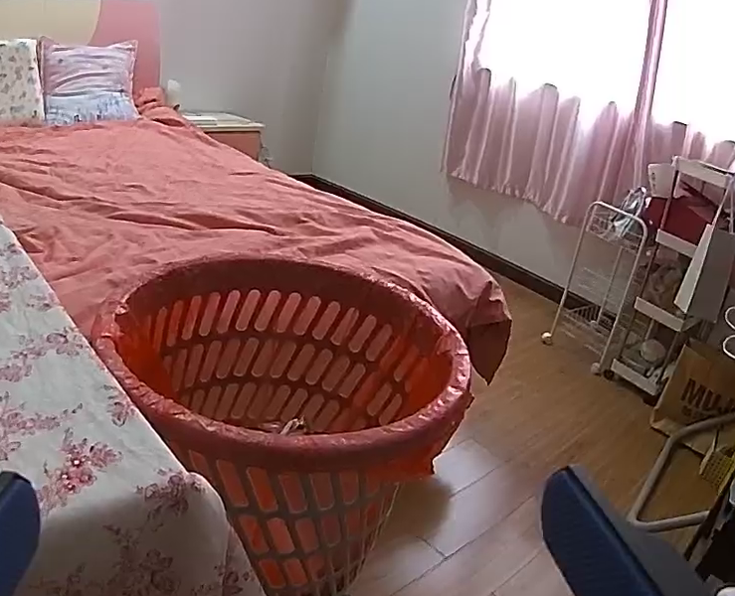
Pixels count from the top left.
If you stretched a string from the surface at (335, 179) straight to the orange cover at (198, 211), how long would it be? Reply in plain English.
Roughly 7.3 feet.

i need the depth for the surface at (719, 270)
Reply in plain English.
It's roughly 5.5 feet from the lens.

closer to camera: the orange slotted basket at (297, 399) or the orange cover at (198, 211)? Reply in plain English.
the orange slotted basket

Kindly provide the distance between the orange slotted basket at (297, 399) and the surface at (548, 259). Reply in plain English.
That's roughly 7.6 feet.

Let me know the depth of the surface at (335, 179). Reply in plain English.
Somewhere near 11.8 feet.

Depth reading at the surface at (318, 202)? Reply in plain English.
5.6 feet.

